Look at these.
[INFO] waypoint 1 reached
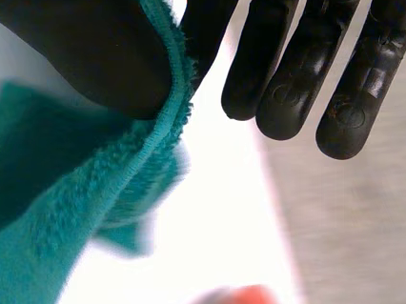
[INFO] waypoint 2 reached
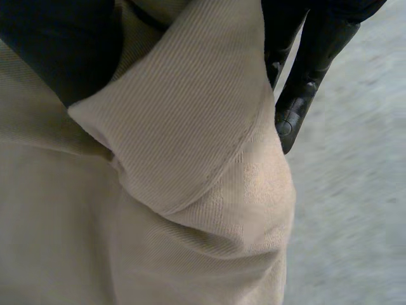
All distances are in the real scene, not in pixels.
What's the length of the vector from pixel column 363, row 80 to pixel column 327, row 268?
0.396 m
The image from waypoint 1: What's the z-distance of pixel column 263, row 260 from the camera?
0.632 m
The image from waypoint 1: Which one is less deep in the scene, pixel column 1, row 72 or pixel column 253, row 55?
Pixel column 253, row 55
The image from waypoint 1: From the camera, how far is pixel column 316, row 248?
0.619 m
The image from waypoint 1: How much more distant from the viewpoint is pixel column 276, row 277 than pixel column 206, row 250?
0.188 m
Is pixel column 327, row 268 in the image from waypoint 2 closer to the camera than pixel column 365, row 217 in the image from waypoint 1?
Yes
